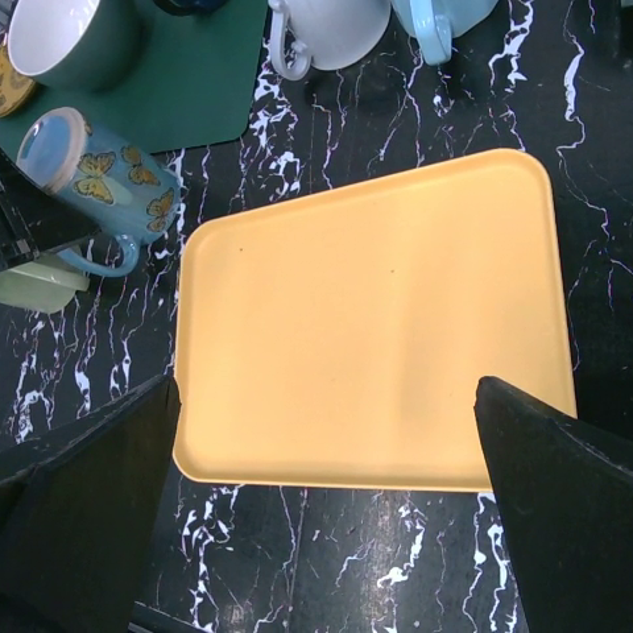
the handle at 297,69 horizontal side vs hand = left
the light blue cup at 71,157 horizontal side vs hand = left
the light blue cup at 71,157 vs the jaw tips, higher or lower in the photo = higher
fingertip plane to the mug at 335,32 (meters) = 0.357
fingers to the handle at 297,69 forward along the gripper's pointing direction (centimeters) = 36.2
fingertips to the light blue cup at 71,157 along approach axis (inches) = 10.8
